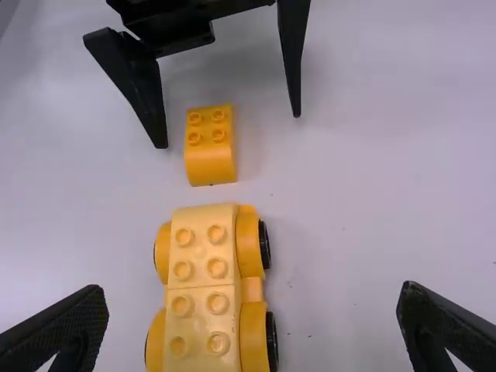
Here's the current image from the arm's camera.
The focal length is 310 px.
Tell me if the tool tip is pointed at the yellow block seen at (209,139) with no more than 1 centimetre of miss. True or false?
False

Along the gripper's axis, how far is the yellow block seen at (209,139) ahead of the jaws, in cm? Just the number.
12

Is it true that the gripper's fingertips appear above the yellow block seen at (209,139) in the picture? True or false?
False

